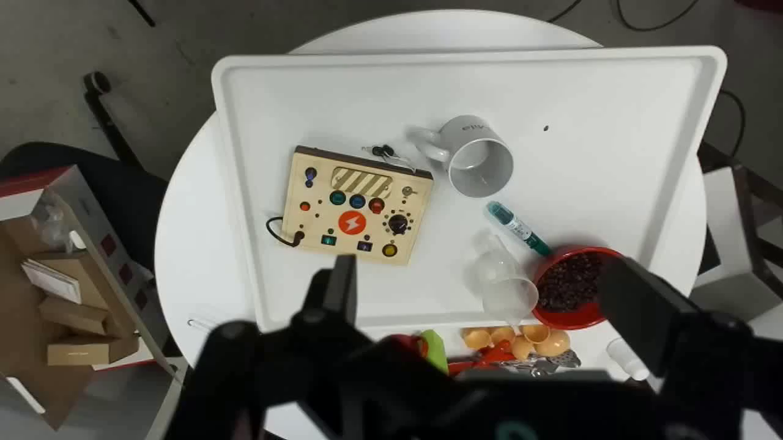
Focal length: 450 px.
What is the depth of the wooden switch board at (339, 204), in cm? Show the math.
Physical span ≈ 19.7 cm
Edge pixels: (286, 194), (422, 221)
Span in pixels = √((422 − 286)² + (221 − 194)²) = 139 px
Depth = focal length × physical span ÷ span in pixels = 450 × 19.7 ÷ 139 = 63.8 cm
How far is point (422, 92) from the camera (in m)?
0.593
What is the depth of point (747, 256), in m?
1.180
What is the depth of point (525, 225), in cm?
68.0
